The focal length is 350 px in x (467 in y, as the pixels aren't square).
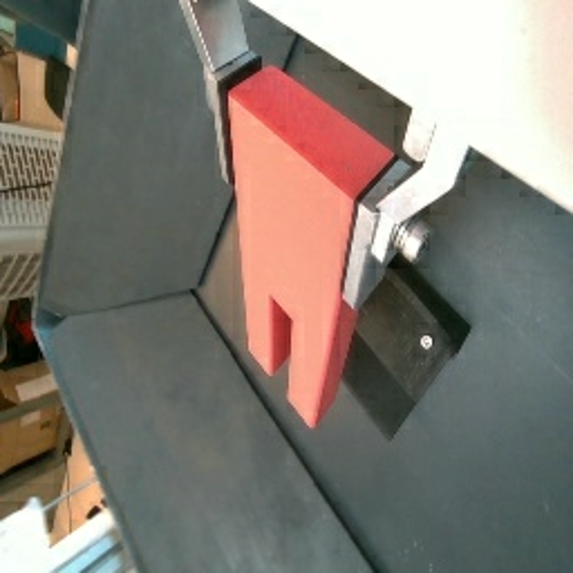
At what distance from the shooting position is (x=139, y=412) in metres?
0.468

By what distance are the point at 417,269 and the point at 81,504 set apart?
242.9 centimetres

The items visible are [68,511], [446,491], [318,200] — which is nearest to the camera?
[318,200]

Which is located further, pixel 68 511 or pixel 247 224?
pixel 68 511

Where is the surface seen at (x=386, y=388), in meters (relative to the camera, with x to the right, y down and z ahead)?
(0.108, 0.077, 0.353)

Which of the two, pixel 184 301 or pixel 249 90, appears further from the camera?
pixel 184 301

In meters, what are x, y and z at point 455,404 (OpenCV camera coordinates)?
(0.168, 0.084, 0.332)

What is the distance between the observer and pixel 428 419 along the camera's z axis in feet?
1.141

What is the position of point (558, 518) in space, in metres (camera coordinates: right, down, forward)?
(0.236, 0.147, 0.294)

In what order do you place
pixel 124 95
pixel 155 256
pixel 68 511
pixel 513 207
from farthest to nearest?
pixel 68 511
pixel 155 256
pixel 124 95
pixel 513 207

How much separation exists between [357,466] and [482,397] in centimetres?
14.9

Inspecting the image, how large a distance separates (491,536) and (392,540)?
0.100 metres

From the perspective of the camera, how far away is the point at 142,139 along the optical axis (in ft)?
1.405

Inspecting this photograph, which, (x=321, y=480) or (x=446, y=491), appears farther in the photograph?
(x=321, y=480)

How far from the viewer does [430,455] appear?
0.350m

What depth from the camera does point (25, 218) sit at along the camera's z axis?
1.238 metres

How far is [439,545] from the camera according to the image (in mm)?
352

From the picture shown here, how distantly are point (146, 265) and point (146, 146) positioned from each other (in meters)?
0.130

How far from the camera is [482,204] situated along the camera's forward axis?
305 mm

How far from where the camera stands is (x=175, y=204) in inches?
18.26

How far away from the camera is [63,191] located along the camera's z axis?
44.8cm

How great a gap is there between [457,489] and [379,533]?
0.101m

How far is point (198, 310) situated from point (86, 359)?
16.7 cm
